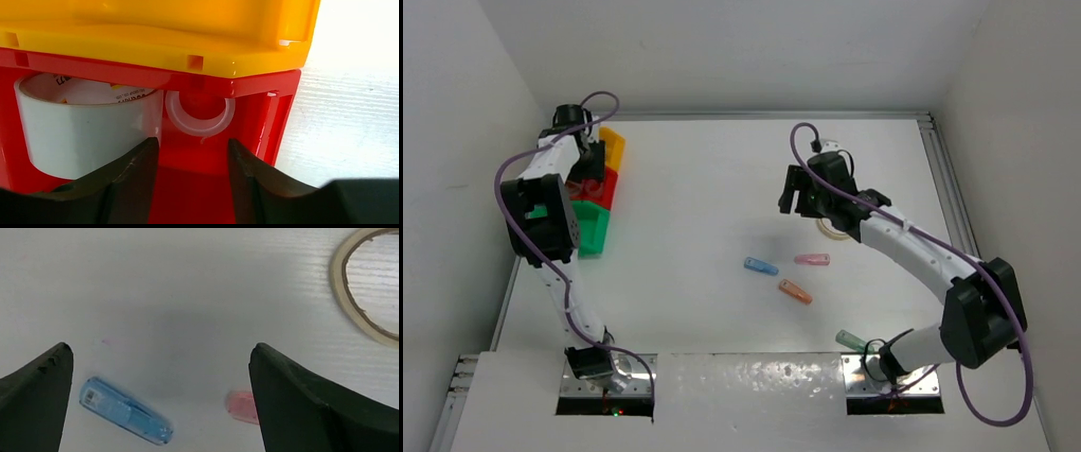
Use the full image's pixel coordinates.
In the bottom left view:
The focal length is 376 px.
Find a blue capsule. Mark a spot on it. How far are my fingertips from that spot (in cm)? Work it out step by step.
Where the fingertips would meet: at (160, 352), depth ≈ 14.9 cm
Blue capsule: at (126, 410), depth ≈ 30.3 cm
Forward = object depth − fingertip depth = 30.3 − 14.9 = 15.4 cm
Right of the fingertips ≈ -3.0 cm
Down from the fingertips ≈ 7.2 cm
Distance = √(forward² + right² + down²) = √(15.4² + (-3.0)² + 7.2²) = 17.3 cm
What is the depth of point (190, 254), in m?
0.294
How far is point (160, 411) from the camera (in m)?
0.307
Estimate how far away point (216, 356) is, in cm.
29.1
